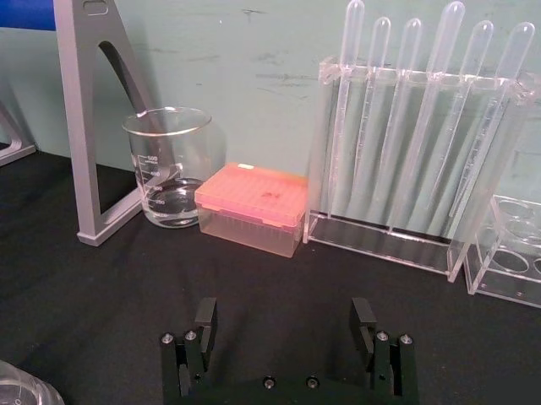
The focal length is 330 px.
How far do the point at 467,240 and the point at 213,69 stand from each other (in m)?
0.32

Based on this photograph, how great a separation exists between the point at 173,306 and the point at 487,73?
1.109 ft

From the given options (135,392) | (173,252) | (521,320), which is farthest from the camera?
(173,252)

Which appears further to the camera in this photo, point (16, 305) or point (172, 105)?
point (172, 105)

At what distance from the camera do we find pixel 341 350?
254 millimetres

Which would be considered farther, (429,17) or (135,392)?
(429,17)

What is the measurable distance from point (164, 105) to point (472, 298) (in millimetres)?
403

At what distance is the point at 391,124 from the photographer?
13.02 inches

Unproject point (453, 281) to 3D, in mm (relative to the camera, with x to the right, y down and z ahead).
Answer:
(177, 76, 317)

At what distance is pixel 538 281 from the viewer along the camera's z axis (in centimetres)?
28.4

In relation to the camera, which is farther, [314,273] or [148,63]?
[148,63]

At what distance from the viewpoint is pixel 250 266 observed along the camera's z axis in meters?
0.33

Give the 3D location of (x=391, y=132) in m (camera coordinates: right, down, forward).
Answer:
(0.124, -0.071, 0.335)

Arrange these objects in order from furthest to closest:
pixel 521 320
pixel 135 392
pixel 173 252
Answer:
pixel 173 252 > pixel 521 320 > pixel 135 392

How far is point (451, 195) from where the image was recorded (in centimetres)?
34.9

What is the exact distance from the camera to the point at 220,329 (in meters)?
0.27

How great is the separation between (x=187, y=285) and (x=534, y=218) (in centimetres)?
32.9

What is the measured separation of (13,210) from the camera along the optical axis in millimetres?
407

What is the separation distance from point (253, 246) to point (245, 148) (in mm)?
129

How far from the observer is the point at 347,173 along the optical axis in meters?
0.38

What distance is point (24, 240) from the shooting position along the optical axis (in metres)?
0.36

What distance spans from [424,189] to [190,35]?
30.6cm

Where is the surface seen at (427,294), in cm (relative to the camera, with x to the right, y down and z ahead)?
(14.6, 8.4, 30.3)
